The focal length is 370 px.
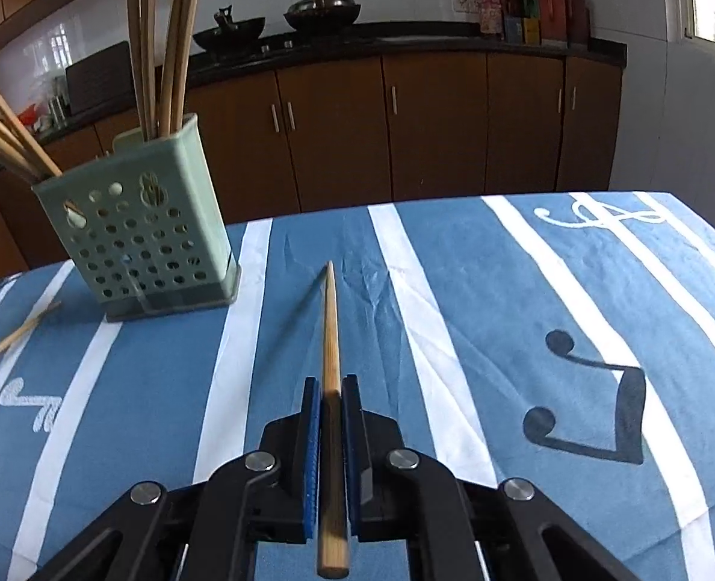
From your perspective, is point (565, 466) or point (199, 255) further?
point (199, 255)

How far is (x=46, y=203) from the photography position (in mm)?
199

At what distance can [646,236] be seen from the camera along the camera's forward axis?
1.079ft

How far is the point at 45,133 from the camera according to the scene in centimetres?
118.7

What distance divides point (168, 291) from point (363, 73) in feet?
3.982

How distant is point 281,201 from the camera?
1.468 metres

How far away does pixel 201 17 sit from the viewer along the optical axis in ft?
4.418

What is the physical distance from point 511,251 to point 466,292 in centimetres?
7.8

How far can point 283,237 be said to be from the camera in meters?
0.362

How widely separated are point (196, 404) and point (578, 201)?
457mm

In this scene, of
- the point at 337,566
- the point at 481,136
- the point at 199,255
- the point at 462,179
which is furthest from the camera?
the point at 462,179

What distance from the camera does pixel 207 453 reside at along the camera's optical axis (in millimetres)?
186

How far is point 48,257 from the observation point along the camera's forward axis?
1.418 m

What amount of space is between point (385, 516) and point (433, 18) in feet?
6.791

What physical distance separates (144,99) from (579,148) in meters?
1.796

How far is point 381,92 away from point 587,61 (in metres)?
0.968

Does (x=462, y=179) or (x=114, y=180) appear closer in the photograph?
(x=114, y=180)

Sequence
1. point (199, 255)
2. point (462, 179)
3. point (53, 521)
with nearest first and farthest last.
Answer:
point (53, 521), point (199, 255), point (462, 179)

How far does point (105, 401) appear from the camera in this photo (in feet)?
0.703

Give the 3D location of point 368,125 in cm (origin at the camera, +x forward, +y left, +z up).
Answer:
(131.1, -4.9, 62.3)

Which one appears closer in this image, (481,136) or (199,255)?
(199,255)

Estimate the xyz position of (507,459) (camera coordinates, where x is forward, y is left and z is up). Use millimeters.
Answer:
(171, -81, -88)

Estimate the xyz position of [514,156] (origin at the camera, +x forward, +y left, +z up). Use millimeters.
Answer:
(1442, -688, 577)
